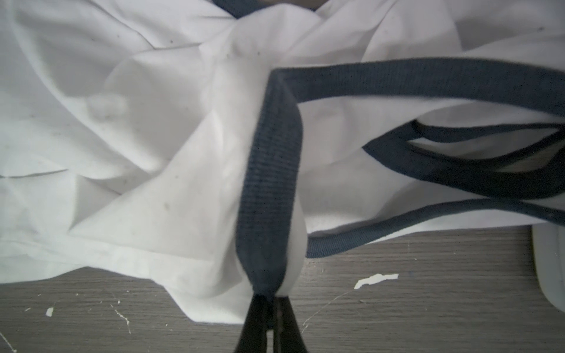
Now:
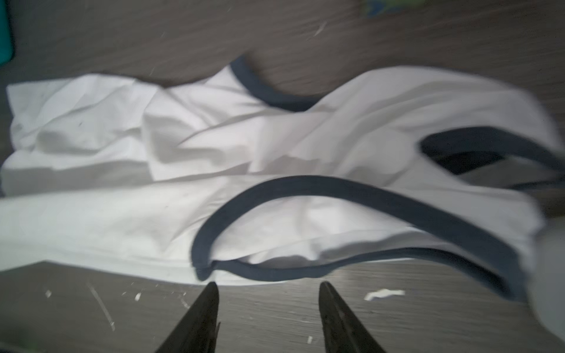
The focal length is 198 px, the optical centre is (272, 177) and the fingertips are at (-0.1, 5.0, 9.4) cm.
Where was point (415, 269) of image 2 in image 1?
[412, 248]
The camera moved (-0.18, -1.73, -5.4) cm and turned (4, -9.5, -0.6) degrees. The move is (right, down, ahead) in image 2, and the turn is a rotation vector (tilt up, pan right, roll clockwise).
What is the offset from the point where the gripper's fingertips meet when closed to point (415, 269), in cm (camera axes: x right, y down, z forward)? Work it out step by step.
Same point in image 1: (412, 248)
Lens distortion: small
Without the rotation = (412, 248) rotated by (-4, 9.5, 0.6) degrees = (473, 278)
Shift in x = 473 - 415 = 58 px
Pixels from centre = 473 - 272 = 201 px
Depth = (focal length * move right - pixels from centre * move ahead) / shift = (198 * (-0.18) - 201 * (-5.4)) / 58 = (-35.64 - (-1085.4)) / 58 = 1049.76 / 58 = 18.1 cm
Right of the camera: about 13.1 cm
Down from the camera: about 7.9 cm
Offset = (right, down, depth) - fingertips = (13.1, 7.9, 18.1) - (-0.1, 5.0, 9.4) = (13.2, 2.9, 8.7) cm
Between the fingers? no
